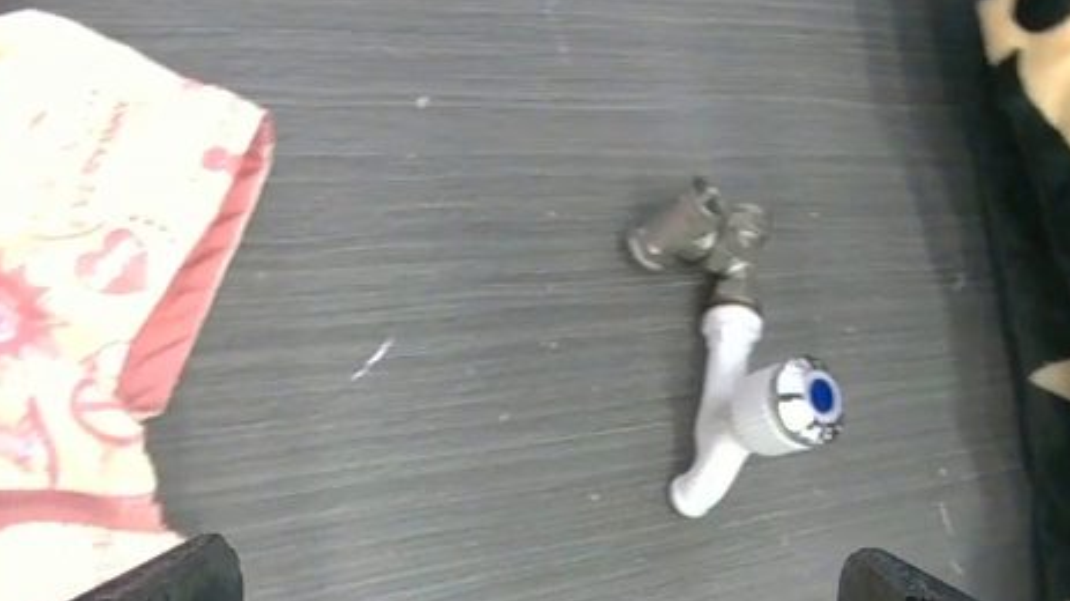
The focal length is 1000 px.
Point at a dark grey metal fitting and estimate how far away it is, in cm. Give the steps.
Location: (673, 236)
Edge pixels: (641, 265), (722, 200)
Apparent size = sqrt((722 - 641)^2 + (265 - 200)^2) = 104 px
Real size ≈ 4.8 cm
Distance = focal length * real size / apparent size = 1000 * 4.8 / 104 = 46.2 cm
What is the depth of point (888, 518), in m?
0.509
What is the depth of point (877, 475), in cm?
51.2
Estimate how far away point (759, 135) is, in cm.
52.3
